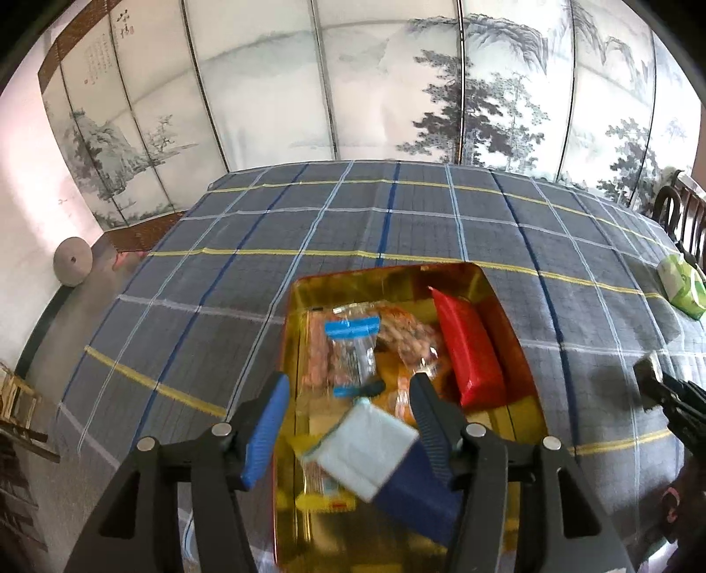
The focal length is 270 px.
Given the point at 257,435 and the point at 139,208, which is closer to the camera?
the point at 257,435

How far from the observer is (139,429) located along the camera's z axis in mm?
200

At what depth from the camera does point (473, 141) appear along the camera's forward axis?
79.7cm

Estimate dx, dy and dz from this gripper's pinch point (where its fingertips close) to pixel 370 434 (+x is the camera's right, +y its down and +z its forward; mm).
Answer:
(14, 45, 22)

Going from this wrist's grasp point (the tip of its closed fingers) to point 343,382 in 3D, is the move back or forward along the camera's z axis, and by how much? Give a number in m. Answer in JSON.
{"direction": "forward", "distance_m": 0.073}

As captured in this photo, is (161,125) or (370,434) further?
(161,125)

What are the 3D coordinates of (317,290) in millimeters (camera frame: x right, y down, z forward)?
(-28, -13, 247)

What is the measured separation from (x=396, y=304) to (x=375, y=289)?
0.030 meters

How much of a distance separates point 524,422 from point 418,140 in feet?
3.292

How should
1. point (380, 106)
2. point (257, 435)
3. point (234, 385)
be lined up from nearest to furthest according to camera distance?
point (257, 435)
point (234, 385)
point (380, 106)

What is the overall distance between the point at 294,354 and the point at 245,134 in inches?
43.13

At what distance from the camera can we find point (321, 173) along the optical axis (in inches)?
20.42

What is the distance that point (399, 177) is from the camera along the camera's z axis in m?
0.473

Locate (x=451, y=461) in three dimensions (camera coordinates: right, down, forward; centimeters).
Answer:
(3.1, 4.7, 6.8)

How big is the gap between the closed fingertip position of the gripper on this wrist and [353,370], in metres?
0.072

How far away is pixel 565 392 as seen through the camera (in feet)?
0.600

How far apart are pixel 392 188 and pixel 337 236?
0.544 ft

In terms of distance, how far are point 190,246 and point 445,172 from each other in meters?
0.505

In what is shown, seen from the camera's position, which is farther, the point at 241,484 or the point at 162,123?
the point at 162,123

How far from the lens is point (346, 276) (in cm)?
24.1

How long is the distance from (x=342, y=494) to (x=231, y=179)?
68.5 cm

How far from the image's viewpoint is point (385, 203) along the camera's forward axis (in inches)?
16.07

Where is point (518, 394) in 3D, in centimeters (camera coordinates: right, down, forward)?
(13.1, 6.9, 17.1)

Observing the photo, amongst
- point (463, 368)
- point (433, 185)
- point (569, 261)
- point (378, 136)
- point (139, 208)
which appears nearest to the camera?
point (463, 368)

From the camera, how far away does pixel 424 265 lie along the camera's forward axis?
9.31 inches

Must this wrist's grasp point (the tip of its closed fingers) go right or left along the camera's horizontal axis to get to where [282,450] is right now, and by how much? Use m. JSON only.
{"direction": "left", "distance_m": 0.044}

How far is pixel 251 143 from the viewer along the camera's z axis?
94.5 centimetres
